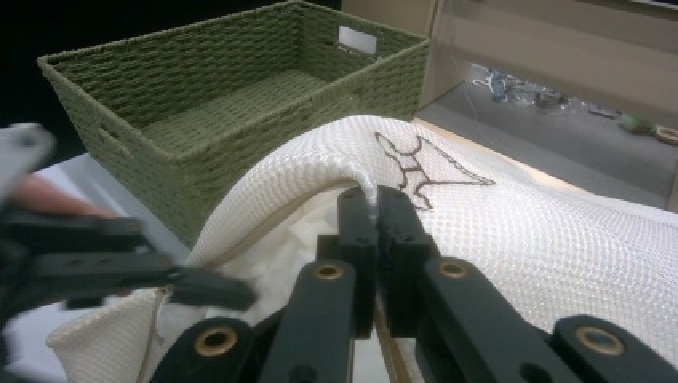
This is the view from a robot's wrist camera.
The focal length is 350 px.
3D dist the green basket seen at (232, 88) to the surface at (67, 229) - 42.8 centimetres
3D dist the surface at (586, 66) to the surface at (74, 335) - 151.9 centimetres
3D dist the surface at (114, 292) to the surface at (410, 318) - 13.1 centimetres
3D dist the surface at (640, 29) to the surface at (378, 206) - 141.7 centimetres
sensor-to-surface at (74, 335) distance - 16.6 centimetres
nearest pick (the surface at (586, 66), the green basket seen at (232, 88)) - the green basket seen at (232, 88)
